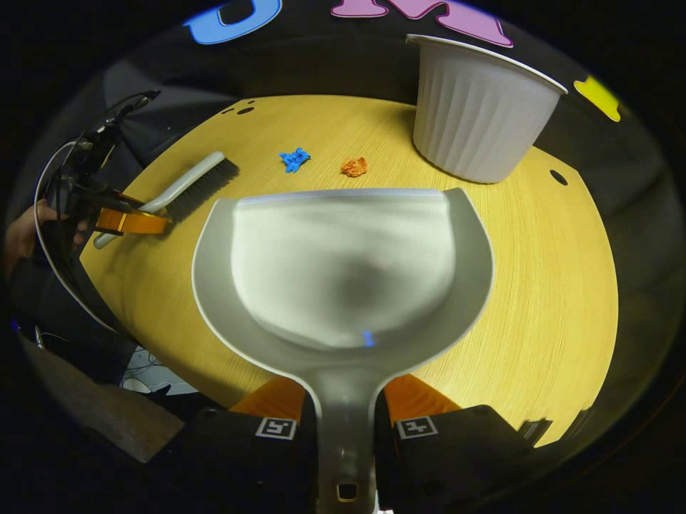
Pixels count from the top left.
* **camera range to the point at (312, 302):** 16.8 cm
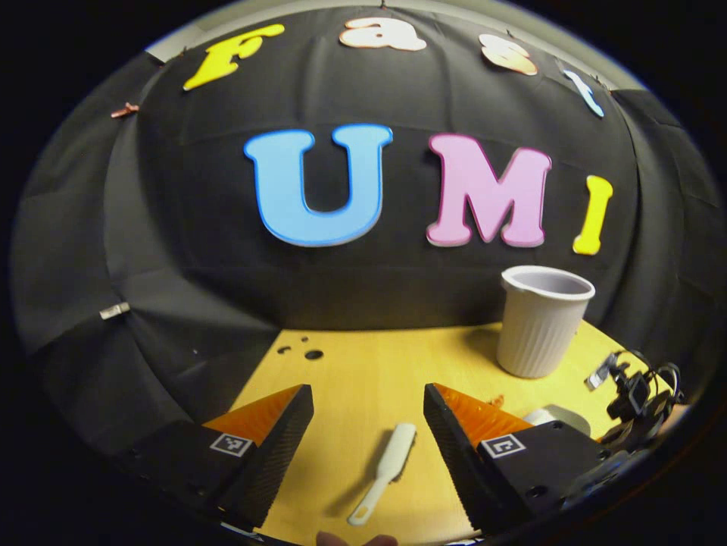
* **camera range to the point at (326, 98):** 38.5 cm
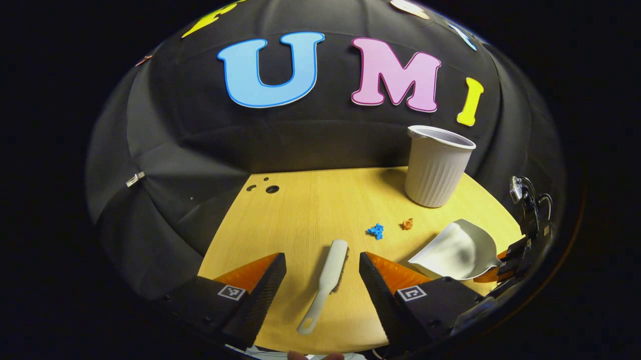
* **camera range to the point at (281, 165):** 60.2 cm
